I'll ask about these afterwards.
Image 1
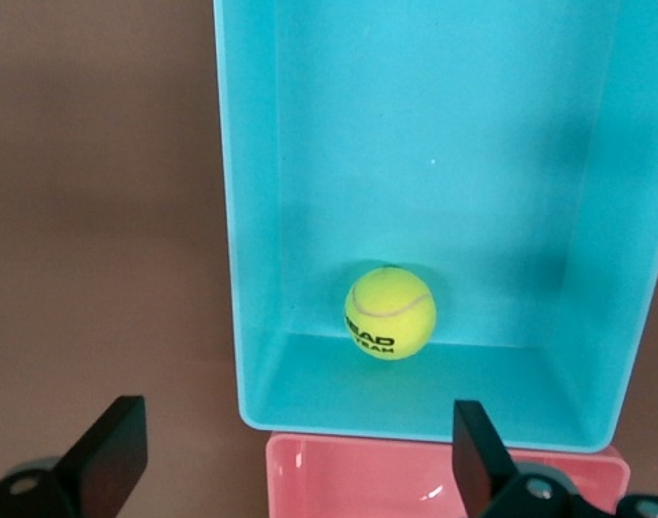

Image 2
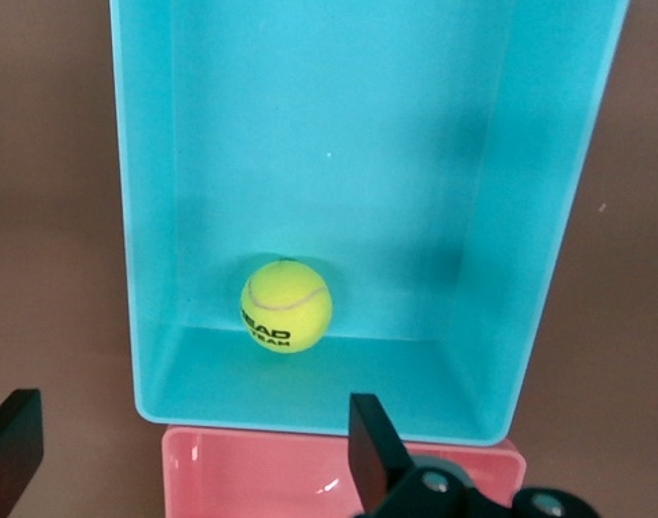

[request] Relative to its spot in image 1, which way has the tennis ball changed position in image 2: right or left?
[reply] left
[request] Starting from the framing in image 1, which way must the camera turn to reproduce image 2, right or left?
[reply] right
